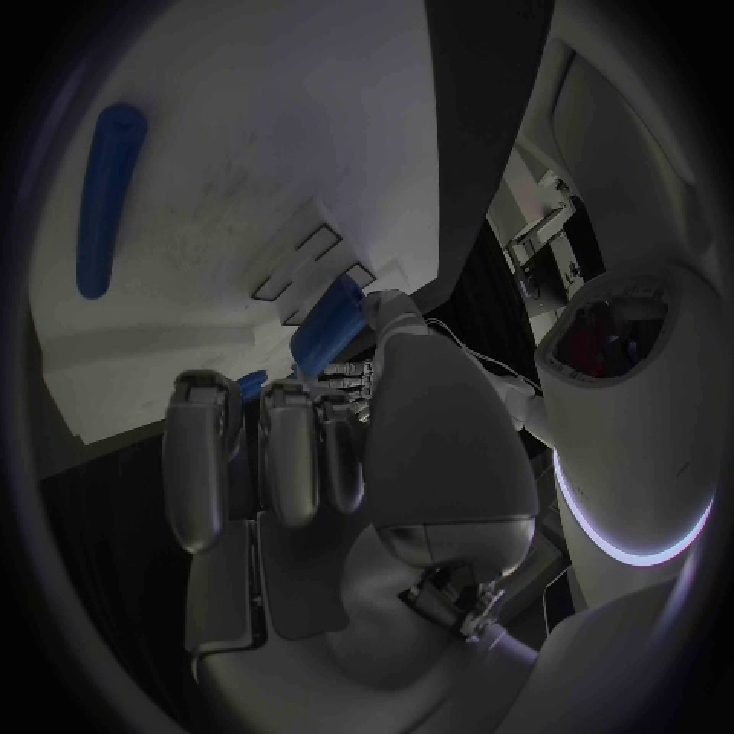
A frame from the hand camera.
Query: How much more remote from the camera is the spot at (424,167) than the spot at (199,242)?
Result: 3.0 centimetres
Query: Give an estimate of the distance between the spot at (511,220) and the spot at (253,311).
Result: 154.4 centimetres
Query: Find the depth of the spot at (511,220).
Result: 100.1 centimetres
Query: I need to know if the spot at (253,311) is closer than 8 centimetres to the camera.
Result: Nope
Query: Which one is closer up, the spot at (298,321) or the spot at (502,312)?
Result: The spot at (298,321)
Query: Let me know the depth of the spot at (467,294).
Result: 125.9 centimetres
